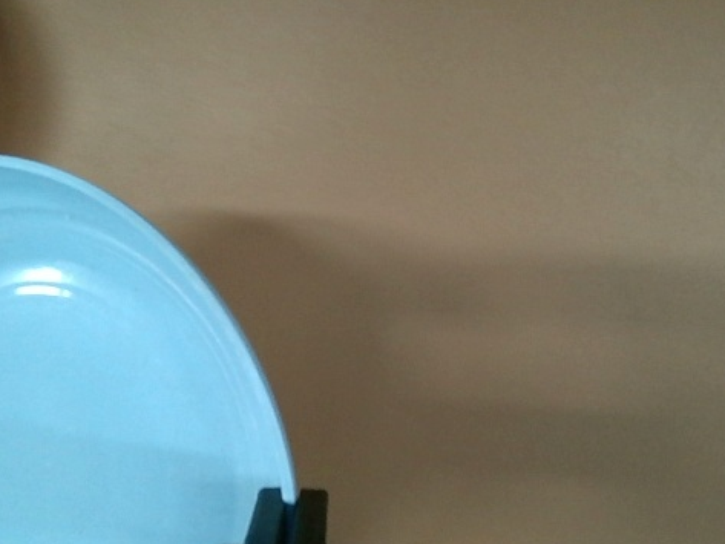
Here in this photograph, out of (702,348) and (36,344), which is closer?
(36,344)

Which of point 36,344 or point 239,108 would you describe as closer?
point 36,344

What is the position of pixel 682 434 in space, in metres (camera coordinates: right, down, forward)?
(0.163, 0.083, 0.303)

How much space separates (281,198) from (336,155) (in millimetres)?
34

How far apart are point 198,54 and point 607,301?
23.1 centimetres

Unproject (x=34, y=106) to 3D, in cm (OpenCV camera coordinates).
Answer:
(-16.3, -8.2, 29.0)

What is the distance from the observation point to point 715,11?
0.911 ft

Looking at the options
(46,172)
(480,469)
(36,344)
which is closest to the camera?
(46,172)

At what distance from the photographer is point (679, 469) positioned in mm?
305

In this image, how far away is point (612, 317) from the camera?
29.6 centimetres

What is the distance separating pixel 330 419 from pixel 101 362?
14.5 centimetres

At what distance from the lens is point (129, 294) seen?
178mm

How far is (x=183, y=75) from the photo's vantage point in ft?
0.940

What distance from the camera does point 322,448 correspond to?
0.307 meters

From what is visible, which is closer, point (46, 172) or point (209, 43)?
point (46, 172)

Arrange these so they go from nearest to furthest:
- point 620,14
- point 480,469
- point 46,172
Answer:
1. point 46,172
2. point 620,14
3. point 480,469

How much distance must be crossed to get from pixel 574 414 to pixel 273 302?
0.163 m

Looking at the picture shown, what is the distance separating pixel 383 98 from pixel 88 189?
16.1 cm

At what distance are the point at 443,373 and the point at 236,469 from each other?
0.150 m

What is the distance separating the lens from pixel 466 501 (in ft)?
1.017

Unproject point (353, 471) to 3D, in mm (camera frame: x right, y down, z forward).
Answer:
(-5, 106, 308)

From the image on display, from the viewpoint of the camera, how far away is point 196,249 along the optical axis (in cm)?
29.6

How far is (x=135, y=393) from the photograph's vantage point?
0.185 meters
